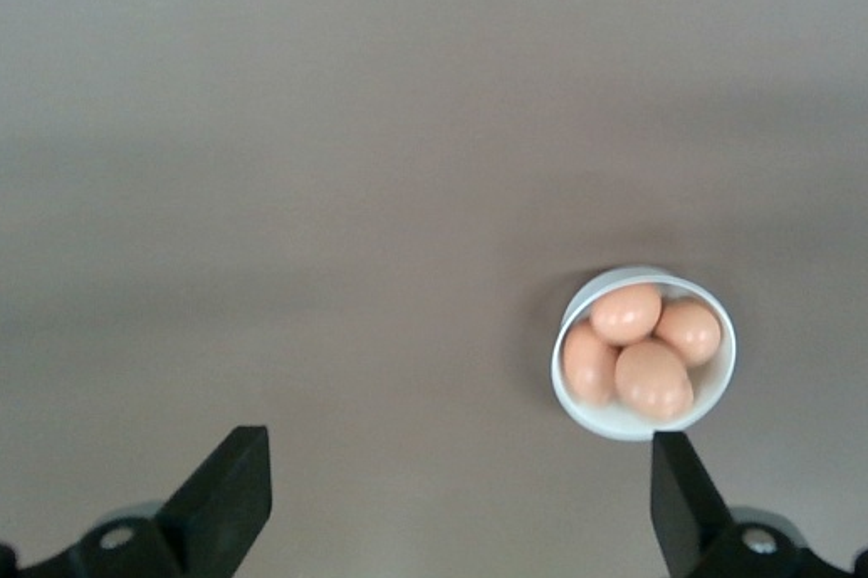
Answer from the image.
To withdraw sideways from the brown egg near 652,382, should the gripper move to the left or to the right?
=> Left
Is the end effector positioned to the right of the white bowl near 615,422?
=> Nope
